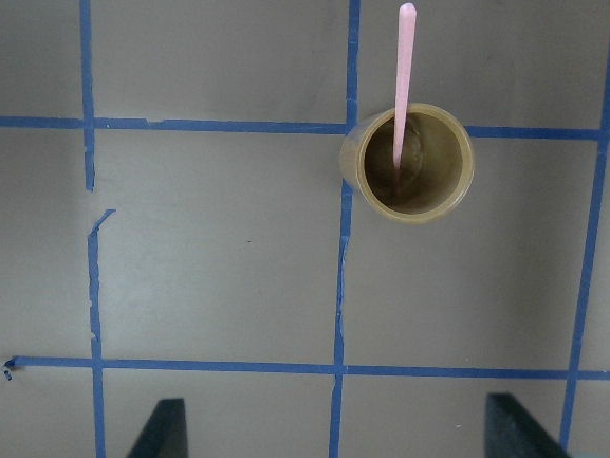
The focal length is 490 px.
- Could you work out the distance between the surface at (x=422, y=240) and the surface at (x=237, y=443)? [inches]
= 11.1
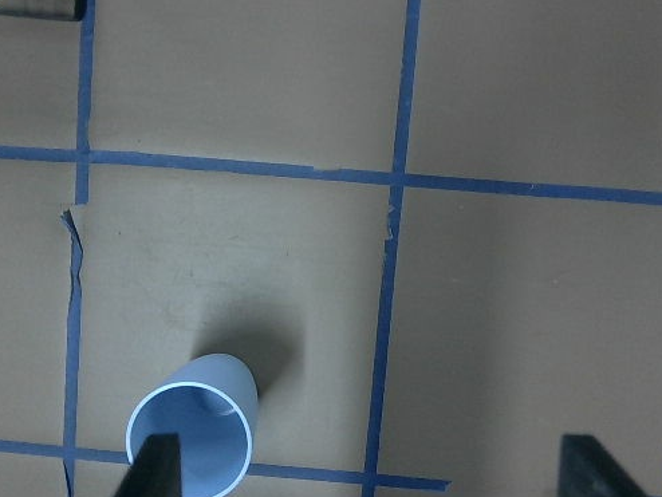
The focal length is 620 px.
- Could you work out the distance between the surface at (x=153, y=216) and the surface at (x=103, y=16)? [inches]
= 6.0
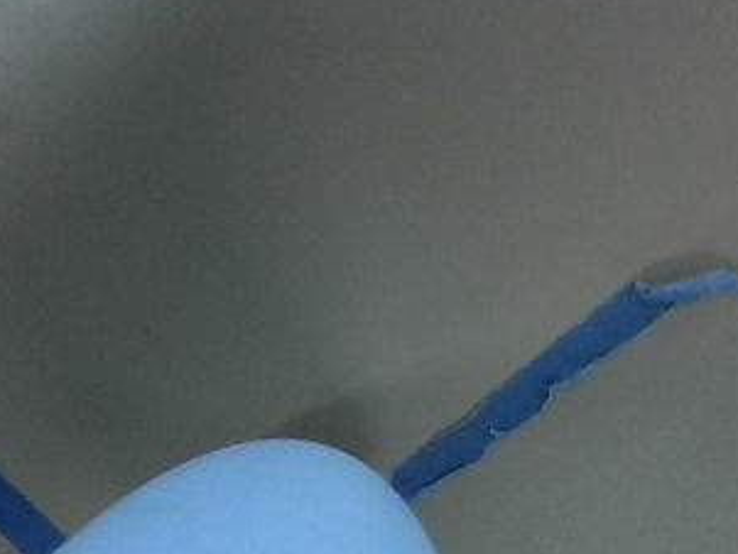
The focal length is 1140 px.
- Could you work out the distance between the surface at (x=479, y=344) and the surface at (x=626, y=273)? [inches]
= 1.3
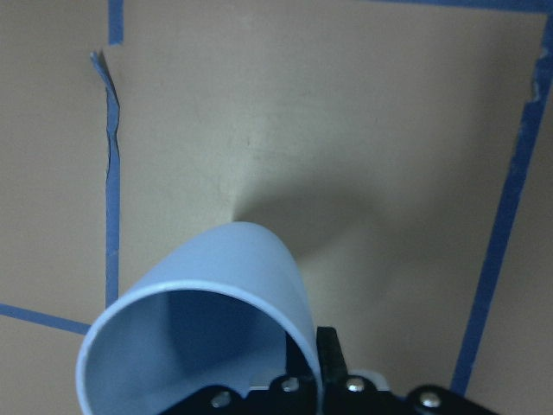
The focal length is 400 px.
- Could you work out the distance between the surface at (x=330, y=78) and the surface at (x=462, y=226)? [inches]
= 4.5
